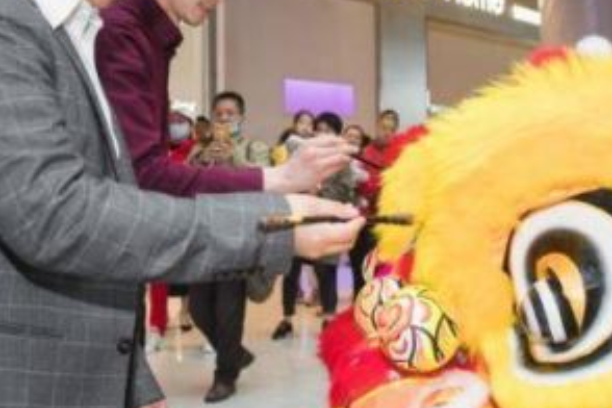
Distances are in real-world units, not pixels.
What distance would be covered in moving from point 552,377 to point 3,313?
1.74 ft

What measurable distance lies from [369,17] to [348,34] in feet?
1.25

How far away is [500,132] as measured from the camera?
1.05m

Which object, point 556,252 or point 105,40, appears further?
point 105,40

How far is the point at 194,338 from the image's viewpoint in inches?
230

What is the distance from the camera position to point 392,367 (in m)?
1.11

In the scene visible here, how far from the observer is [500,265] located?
1.06 m

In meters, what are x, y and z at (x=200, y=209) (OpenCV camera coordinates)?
(-0.10, 0.00, 1.00)

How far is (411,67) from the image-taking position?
34.8 ft

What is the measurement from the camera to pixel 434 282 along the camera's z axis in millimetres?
1081

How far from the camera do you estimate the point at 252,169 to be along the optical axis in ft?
5.09

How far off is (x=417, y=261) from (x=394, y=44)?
31.3ft

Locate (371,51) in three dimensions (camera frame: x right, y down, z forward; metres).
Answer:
(0.67, -1.57, 10.29)

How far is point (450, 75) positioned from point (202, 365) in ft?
24.7

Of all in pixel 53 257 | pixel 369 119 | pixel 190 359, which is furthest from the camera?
pixel 369 119

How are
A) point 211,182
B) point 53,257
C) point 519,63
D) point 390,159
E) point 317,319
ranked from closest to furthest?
1. point 53,257
2. point 519,63
3. point 390,159
4. point 211,182
5. point 317,319

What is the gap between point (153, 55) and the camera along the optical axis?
1.78m

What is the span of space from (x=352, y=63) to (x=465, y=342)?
360 inches

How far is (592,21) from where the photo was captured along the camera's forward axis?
842cm

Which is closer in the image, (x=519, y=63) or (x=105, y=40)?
(x=519, y=63)

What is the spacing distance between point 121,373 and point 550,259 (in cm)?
46

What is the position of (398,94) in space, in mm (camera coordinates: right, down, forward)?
(962, -1133, 10414)

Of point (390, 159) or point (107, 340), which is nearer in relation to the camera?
point (107, 340)
